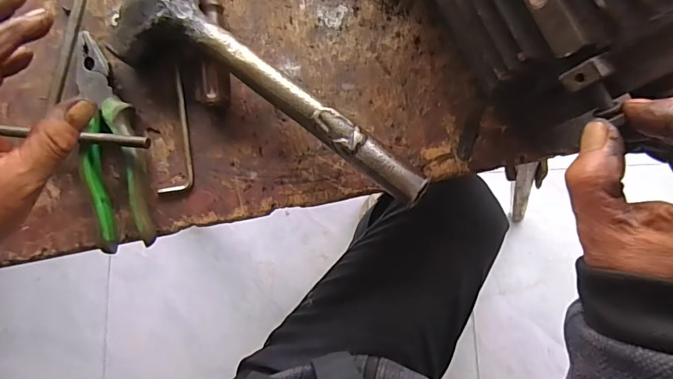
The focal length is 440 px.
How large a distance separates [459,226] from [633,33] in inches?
10.47

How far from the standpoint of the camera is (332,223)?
0.992 meters

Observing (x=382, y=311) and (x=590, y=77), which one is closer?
(x=590, y=77)

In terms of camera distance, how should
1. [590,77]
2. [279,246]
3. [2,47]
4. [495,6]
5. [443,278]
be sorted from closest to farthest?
1. [590,77]
2. [495,6]
3. [2,47]
4. [443,278]
5. [279,246]

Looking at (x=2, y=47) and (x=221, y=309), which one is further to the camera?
(x=221, y=309)

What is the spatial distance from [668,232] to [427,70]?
23.9 cm

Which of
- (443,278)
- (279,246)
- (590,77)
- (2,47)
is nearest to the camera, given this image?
(590,77)

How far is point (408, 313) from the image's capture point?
16.90 inches

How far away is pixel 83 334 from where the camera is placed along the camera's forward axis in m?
1.091

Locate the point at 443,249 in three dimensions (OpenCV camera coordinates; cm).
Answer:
(10.9, 6.1, 44.3)

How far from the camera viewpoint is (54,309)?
1.048 meters

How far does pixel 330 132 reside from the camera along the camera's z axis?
329 mm

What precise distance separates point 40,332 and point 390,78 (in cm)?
107.1

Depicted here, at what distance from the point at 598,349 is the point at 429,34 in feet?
0.922

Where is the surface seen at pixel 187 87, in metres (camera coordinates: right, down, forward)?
(-0.137, -0.094, 0.403)

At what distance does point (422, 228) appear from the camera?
0.445 m

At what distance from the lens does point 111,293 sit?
3.277 ft

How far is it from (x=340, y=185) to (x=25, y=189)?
0.732ft

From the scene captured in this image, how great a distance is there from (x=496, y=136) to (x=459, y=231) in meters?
0.118

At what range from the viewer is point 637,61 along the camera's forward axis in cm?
22.0

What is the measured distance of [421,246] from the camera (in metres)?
0.439

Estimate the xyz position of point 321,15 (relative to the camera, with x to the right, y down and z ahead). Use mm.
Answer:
(-14, -162, 401)

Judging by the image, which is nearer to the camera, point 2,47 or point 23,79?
point 2,47
